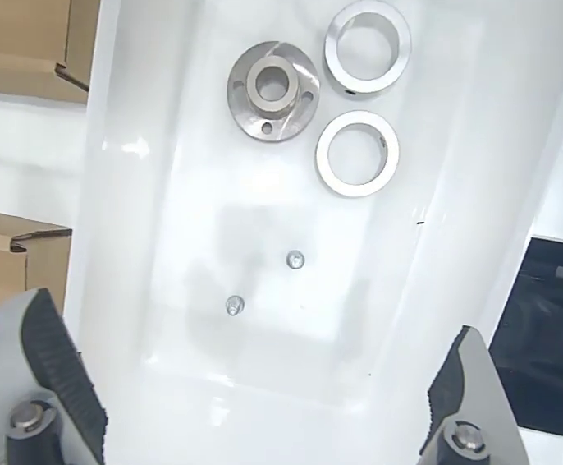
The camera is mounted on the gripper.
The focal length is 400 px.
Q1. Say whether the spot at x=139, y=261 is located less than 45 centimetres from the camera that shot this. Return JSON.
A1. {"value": true}

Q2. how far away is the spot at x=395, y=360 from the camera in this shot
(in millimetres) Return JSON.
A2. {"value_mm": 276}

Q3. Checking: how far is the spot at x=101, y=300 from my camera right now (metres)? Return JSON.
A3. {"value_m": 0.271}

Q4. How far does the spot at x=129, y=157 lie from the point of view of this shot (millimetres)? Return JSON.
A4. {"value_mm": 266}

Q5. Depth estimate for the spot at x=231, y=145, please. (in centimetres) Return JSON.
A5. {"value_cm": 26.6}

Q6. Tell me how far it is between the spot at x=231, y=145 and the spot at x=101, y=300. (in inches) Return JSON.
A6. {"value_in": 5.6}

